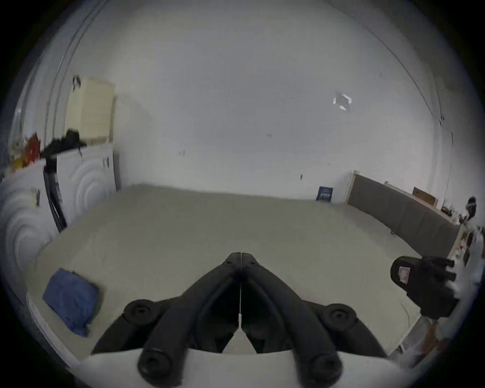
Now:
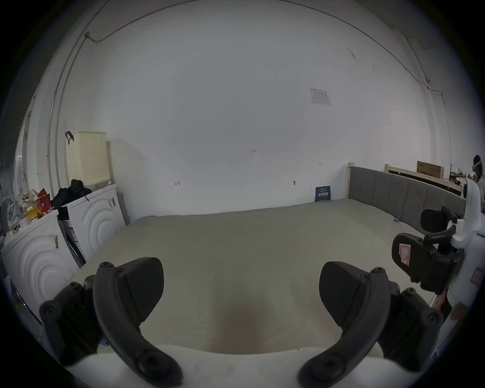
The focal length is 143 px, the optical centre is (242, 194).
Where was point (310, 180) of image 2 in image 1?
[315, 179]
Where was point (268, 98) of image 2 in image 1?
[294, 89]
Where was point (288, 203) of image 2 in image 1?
[290, 196]
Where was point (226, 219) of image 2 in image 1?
[228, 199]
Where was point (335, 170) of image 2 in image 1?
[341, 175]
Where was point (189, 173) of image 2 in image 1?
[197, 144]
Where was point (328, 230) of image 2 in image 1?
[331, 229]
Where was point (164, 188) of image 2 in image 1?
[166, 156]
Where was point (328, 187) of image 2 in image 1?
[331, 189]
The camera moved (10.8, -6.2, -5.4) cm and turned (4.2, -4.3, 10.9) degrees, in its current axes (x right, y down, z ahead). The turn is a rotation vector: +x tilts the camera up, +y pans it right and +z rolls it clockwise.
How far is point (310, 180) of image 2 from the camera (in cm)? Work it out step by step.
In image 1: (315, 179)
Lens distortion: too large to triangulate
Estimated depth ≈ 119.9 cm
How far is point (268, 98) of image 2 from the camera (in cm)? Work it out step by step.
In image 1: (294, 89)
Lens distortion: too large to triangulate
Estimated depth ≈ 99.0 cm
